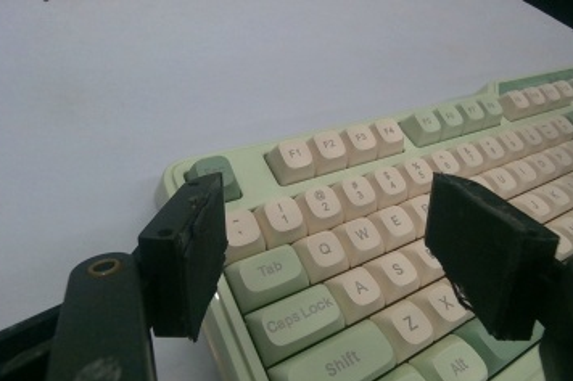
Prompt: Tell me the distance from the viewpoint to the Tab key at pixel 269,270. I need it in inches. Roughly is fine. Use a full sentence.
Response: The estimated depth of the Tab key at pixel 269,270 from the camera is 5 inches.

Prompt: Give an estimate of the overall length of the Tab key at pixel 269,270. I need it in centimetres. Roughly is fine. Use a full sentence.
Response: The object referred to as the Tab key at pixel 269,270 is roughly 3 centimetres long.

